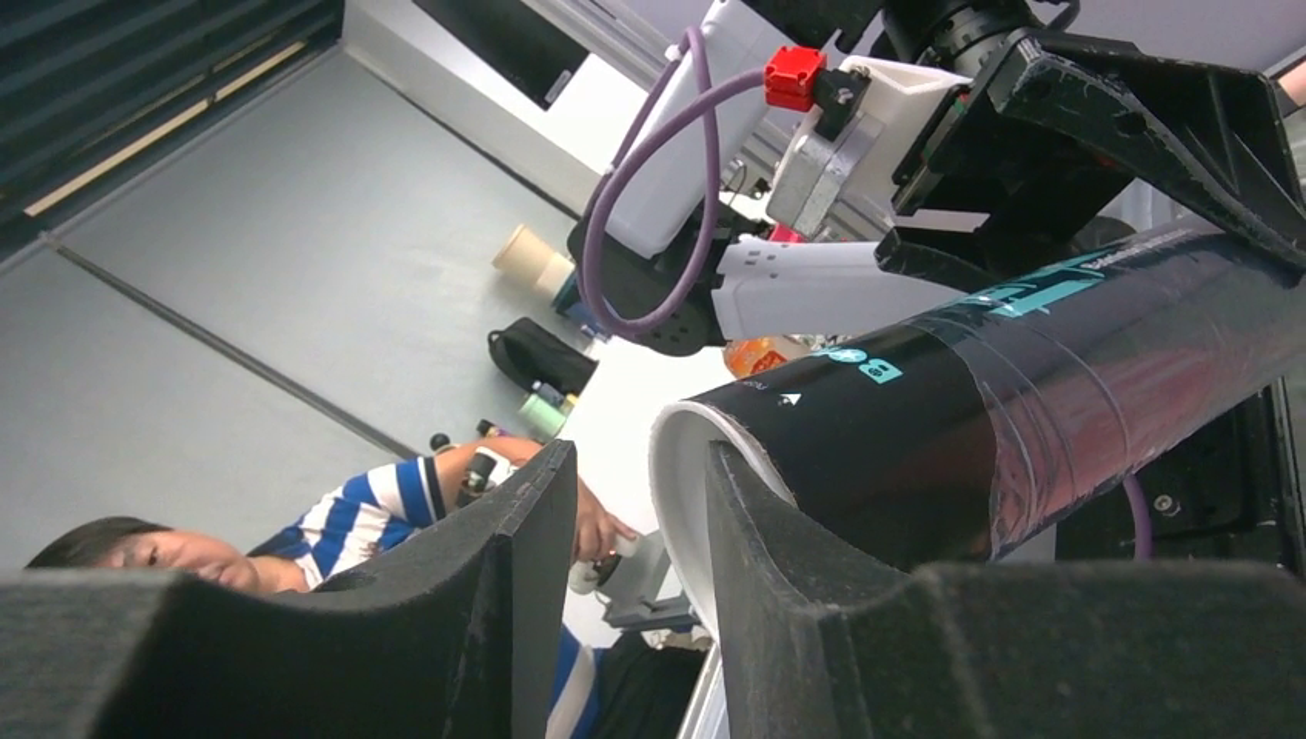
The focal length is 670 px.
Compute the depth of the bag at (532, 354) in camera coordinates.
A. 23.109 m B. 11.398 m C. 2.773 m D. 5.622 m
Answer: C. 2.773 m
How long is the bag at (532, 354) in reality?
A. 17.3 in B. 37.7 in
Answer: A. 17.3 in
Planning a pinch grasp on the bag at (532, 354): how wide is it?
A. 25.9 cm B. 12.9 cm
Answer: A. 25.9 cm
